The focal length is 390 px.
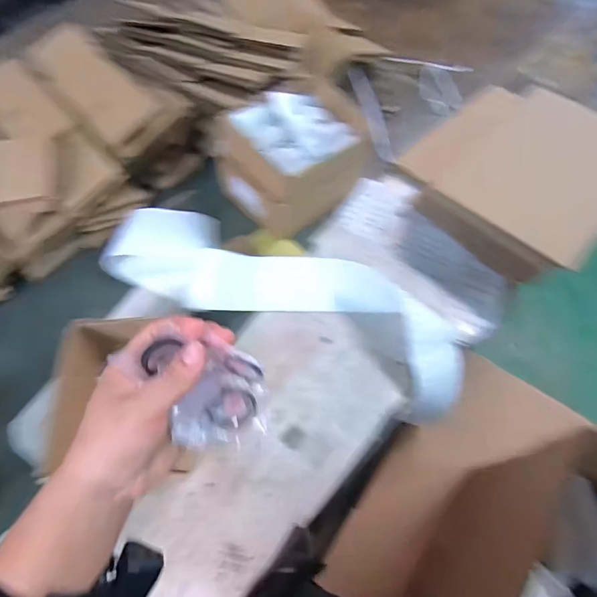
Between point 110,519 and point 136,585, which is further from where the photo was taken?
point 136,585

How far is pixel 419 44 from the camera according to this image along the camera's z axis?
0.982 m

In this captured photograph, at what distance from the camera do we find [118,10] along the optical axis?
687 mm

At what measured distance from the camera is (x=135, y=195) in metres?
0.648

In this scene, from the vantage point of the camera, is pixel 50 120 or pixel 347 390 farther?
pixel 50 120

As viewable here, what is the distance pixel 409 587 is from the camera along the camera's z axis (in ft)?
1.896

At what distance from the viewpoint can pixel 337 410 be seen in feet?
1.735

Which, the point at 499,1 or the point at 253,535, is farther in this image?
the point at 499,1

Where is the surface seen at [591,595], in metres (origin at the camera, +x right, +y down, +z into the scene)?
(0.286, 0.290, 0.385)

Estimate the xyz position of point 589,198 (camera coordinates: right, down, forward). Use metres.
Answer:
(0.429, -0.147, 0.580)

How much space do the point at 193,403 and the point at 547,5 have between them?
1160mm

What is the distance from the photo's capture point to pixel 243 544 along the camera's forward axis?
470mm

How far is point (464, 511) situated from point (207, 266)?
20.60 inches

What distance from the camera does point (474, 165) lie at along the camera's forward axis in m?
0.634

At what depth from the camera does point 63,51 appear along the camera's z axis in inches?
26.50

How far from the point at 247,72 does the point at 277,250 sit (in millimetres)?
308

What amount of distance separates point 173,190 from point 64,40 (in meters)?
0.312

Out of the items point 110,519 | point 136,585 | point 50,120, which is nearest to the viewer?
point 110,519

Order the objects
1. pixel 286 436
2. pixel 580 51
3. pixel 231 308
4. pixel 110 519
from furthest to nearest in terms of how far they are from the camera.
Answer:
1. pixel 580 51
2. pixel 231 308
3. pixel 286 436
4. pixel 110 519

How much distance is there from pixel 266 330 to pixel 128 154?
33.7 cm

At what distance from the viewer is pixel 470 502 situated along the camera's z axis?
588 millimetres

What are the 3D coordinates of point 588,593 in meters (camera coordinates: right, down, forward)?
(0.283, 0.289, 0.386)

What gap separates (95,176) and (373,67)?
0.566 m
